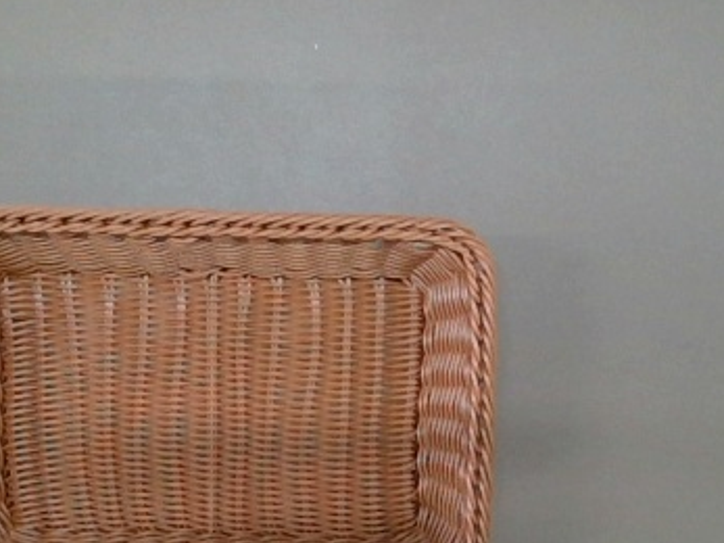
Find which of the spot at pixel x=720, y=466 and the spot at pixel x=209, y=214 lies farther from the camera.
spot at pixel x=720, y=466
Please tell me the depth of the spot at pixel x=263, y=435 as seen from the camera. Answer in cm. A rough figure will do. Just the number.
52
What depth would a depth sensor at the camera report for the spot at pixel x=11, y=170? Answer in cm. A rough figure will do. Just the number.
51
